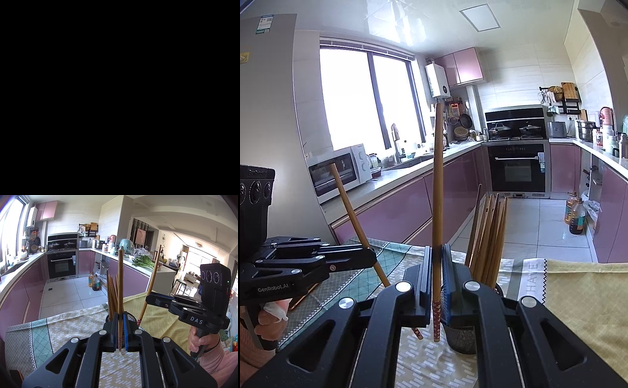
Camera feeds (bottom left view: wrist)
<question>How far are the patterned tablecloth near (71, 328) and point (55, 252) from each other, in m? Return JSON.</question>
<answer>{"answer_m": 2.16}</answer>
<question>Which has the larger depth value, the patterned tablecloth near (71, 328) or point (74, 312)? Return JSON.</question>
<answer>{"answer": "point (74, 312)"}</answer>
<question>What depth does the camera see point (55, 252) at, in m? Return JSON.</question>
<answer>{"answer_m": 1.63}</answer>
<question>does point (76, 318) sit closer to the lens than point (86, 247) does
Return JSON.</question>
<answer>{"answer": true}</answer>
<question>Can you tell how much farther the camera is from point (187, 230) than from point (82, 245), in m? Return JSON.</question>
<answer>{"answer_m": 0.51}</answer>
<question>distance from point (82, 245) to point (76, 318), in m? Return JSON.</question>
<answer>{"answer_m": 2.27}</answer>
